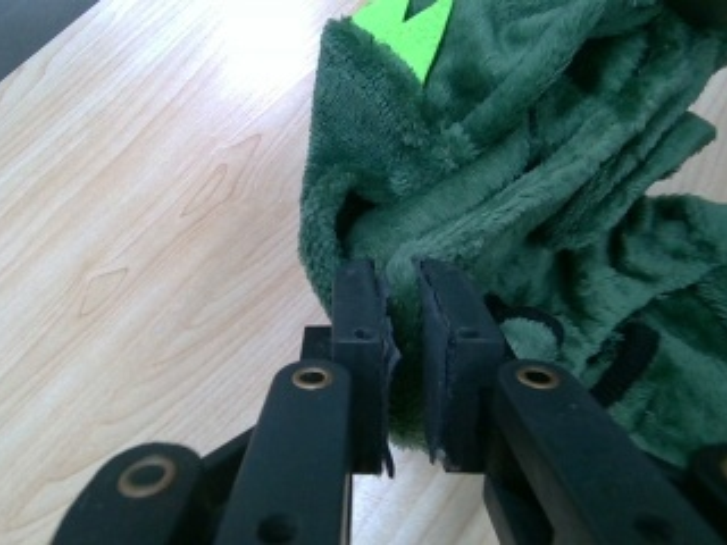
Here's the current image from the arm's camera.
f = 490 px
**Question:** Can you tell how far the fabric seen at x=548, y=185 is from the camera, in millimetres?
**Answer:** The fabric seen at x=548, y=185 is at a depth of 108 millimetres.

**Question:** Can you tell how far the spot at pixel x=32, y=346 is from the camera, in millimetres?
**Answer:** The spot at pixel x=32, y=346 is at a depth of 229 millimetres.

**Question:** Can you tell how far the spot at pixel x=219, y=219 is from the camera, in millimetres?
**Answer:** The spot at pixel x=219, y=219 is at a depth of 246 millimetres.

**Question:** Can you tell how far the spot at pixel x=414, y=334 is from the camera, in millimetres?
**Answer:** The spot at pixel x=414, y=334 is at a depth of 95 millimetres.

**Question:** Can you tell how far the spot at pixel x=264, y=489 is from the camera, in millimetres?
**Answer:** The spot at pixel x=264, y=489 is at a depth of 53 millimetres.

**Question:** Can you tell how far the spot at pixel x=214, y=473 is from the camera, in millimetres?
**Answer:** The spot at pixel x=214, y=473 is at a depth of 65 millimetres.

